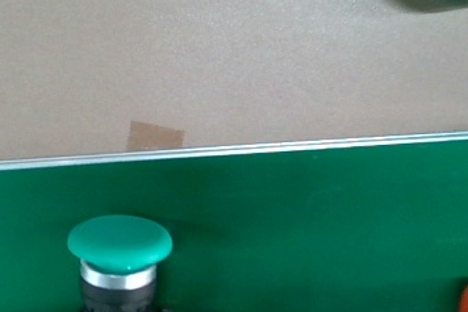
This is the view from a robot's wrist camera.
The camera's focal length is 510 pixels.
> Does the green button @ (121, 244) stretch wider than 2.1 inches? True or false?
false
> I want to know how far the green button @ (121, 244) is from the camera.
192 millimetres
